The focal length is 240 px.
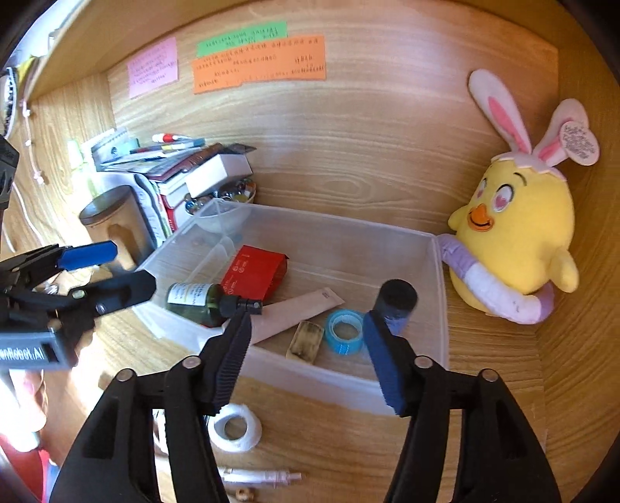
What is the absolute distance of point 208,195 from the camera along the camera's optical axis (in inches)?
12.38

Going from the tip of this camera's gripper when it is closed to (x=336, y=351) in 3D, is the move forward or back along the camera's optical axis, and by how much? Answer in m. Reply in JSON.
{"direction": "forward", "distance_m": 0.073}

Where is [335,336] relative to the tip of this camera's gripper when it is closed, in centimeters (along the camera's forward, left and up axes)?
(6.9, -2.5, -3.2)

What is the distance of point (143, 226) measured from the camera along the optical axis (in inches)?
11.35

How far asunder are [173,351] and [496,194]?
0.355 m

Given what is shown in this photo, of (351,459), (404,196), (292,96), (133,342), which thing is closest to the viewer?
(351,459)

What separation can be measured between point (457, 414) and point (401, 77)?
14.03 inches

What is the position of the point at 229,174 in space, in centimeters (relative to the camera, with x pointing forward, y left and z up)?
(29.3, 10.0, 10.9)

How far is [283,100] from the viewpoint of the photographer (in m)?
0.269

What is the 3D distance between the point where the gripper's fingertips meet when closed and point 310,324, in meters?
0.089

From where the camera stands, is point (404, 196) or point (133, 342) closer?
point (133, 342)

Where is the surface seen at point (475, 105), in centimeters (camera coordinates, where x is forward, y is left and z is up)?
(19.0, -20.5, 18.3)

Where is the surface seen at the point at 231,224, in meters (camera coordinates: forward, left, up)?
(0.293, 0.094, 0.041)

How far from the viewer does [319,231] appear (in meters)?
0.254

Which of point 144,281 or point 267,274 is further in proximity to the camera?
point 267,274

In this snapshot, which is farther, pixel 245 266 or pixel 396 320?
pixel 245 266

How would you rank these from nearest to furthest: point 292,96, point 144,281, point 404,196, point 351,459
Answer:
1. point 144,281
2. point 351,459
3. point 292,96
4. point 404,196

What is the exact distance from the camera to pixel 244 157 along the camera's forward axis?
0.332m

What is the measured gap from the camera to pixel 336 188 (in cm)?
33.1

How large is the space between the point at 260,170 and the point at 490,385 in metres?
0.367

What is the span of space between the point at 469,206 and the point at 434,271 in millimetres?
107

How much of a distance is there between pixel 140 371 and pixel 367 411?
222mm

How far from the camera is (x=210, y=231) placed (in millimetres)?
277

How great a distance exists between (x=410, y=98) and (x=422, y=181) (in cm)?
11.2

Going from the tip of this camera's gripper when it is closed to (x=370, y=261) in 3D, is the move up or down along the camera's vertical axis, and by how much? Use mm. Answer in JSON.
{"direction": "up", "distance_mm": 31}

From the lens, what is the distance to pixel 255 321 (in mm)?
217

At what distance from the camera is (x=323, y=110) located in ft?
0.870
